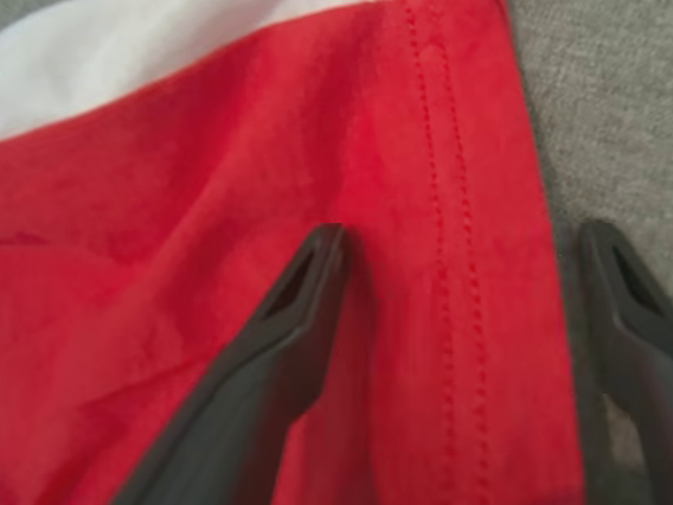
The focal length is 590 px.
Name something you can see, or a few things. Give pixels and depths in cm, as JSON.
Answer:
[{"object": "garment", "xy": [96, 241], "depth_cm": 14.4}]

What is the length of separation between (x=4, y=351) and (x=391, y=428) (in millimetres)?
100

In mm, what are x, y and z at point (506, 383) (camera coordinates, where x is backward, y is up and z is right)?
(-89, -20, 26)

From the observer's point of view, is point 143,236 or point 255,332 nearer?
point 255,332

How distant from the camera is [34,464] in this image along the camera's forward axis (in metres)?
0.135

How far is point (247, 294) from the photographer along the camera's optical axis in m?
0.119

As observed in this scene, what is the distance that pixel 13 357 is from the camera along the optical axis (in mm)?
151

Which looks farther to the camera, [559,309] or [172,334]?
[172,334]

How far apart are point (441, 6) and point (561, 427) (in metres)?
0.079

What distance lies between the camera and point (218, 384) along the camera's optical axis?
8.0 centimetres

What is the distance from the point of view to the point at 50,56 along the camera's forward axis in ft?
0.517

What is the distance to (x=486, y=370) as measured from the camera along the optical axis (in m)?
0.091

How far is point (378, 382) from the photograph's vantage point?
0.338ft

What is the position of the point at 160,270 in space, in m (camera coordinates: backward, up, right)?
(-0.126, -0.003, -0.034)

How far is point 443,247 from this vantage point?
0.100 m

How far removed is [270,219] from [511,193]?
49 millimetres

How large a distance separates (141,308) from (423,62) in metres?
0.074
